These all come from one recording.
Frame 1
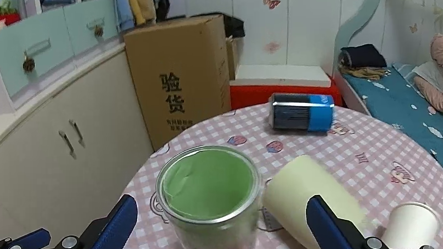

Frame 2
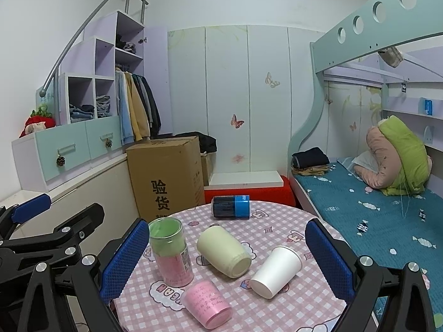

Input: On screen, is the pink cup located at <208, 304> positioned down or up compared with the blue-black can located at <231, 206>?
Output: down
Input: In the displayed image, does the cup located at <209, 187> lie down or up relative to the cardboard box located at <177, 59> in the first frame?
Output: down
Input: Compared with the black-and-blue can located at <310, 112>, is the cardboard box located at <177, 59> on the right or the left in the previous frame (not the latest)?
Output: left
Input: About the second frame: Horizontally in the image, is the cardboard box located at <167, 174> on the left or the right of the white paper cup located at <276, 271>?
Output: left
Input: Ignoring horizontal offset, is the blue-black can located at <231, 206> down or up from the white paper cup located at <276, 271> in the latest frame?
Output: up
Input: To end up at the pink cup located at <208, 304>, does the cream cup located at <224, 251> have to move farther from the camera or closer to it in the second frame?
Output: closer
